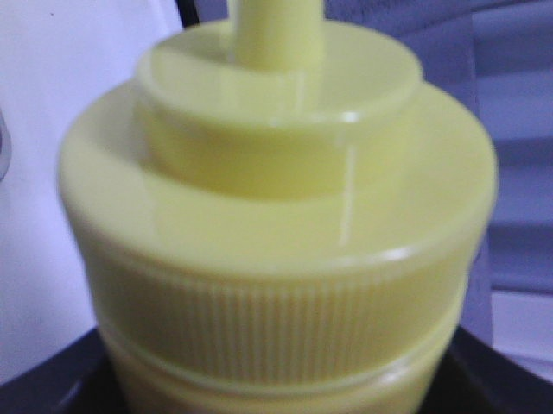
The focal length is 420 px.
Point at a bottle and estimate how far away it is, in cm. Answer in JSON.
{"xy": [277, 197], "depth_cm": 6.1}
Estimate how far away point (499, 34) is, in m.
0.760
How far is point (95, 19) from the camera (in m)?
0.261
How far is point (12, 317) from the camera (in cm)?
21.7
